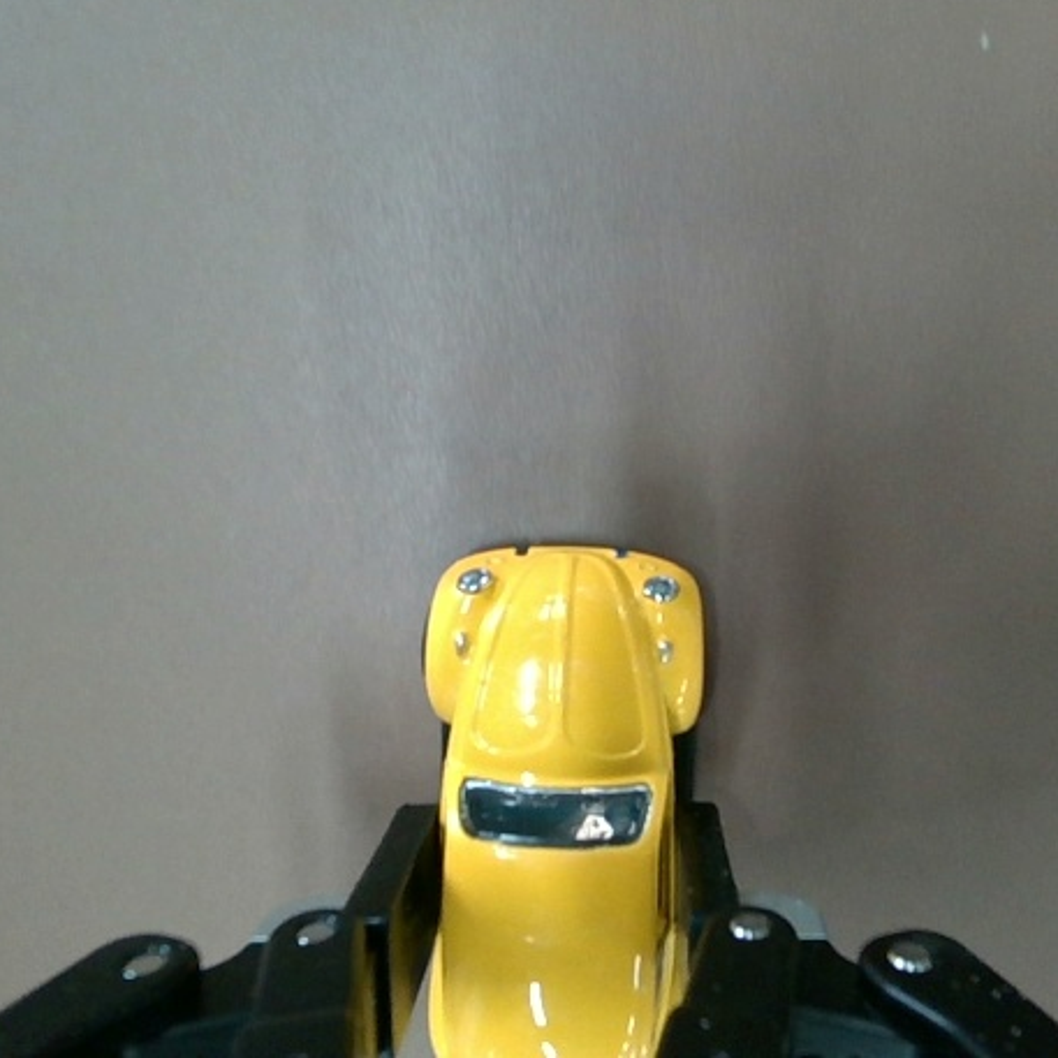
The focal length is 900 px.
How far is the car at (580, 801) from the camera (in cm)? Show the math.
Real size ≈ 3.6 cm
Edges: (441, 801), (674, 801)
Size in the image = 674 - 441 = 233 px
Depth = focal length · real size / size in the image = 900 · 3.6 / 233 = 13.9 cm
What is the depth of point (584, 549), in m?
0.150
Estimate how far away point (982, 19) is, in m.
0.151
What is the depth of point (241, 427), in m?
0.161
